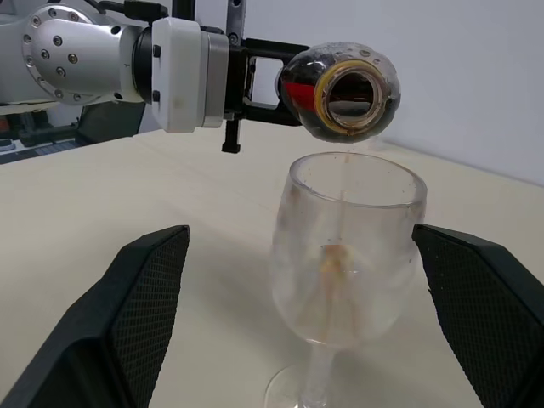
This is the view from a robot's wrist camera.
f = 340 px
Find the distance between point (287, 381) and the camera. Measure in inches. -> 9.7 in
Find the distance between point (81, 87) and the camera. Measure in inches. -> 8.3 in
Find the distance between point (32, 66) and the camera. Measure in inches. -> 8.1 in
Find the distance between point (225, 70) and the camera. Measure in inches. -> 6.6 in
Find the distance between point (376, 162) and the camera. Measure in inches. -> 6.8 in
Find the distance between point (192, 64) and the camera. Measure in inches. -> 6.4 in
